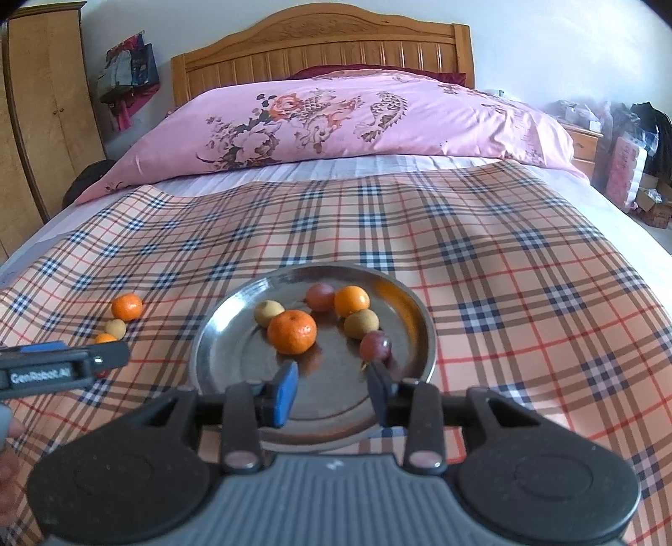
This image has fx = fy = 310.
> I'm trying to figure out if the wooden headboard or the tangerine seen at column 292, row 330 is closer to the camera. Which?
the tangerine
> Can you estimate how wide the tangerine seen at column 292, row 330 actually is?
My estimate is 1.7 inches.
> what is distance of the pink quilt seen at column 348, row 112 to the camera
Roughly 29.9 inches from the viewpoint.
